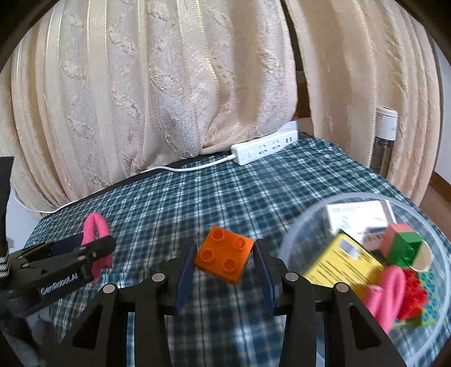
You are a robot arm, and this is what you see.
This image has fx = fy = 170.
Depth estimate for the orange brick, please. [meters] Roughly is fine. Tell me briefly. The orange brick appears at a camera distance of 0.11m.
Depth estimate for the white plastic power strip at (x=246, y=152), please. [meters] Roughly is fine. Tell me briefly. The white plastic power strip at (x=246, y=152) appears at a camera distance of 0.37m.
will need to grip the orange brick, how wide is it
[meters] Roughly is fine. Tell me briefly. Side to side, the width of the orange brick is about 0.03m.
